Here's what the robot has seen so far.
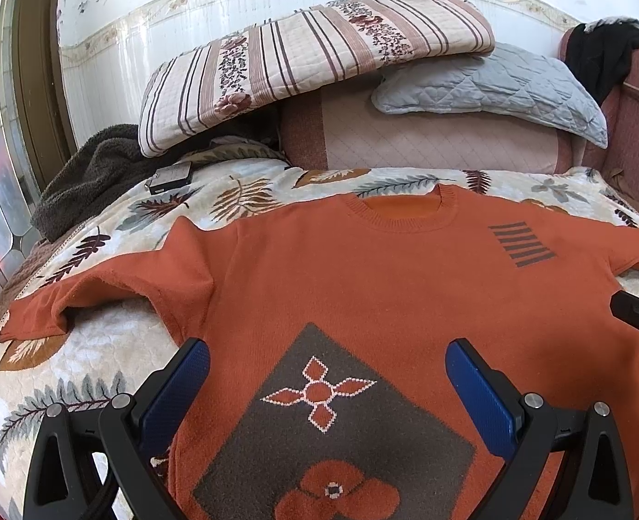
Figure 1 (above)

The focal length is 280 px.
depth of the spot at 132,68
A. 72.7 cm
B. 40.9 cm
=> A. 72.7 cm
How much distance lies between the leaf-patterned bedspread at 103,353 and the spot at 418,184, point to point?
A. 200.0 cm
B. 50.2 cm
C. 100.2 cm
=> B. 50.2 cm
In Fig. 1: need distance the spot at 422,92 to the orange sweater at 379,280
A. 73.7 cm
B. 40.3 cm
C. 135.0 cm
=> B. 40.3 cm
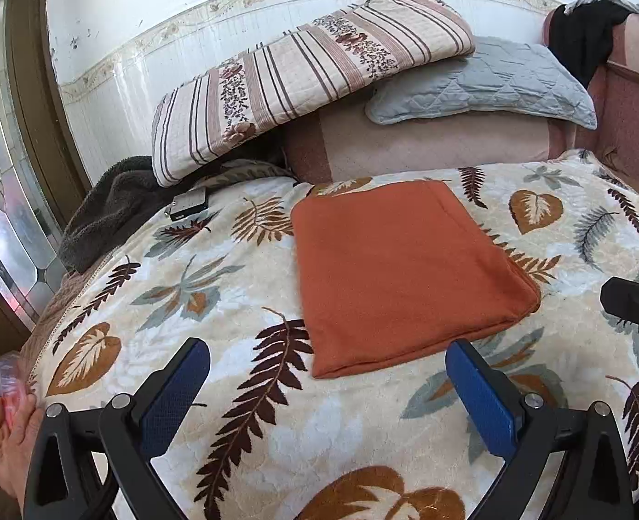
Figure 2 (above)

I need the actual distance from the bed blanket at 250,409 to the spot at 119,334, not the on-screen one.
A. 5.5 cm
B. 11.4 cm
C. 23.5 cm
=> C. 23.5 cm
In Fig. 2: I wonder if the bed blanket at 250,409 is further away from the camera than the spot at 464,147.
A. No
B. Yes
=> A. No
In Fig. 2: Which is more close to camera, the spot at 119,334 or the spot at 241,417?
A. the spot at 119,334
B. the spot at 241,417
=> B. the spot at 241,417
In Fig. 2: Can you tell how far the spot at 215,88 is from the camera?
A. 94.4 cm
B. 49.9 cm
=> B. 49.9 cm
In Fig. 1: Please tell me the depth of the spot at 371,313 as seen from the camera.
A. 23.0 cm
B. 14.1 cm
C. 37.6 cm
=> A. 23.0 cm
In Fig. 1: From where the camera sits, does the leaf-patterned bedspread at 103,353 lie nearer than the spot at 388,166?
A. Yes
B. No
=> A. Yes
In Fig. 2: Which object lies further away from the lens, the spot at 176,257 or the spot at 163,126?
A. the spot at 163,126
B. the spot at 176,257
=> A. the spot at 163,126
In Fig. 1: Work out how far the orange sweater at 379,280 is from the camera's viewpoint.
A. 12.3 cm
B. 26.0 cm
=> B. 26.0 cm
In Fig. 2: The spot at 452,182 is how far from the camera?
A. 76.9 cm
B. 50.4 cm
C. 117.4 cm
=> B. 50.4 cm
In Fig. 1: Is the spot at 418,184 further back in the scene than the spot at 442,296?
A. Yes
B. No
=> A. Yes
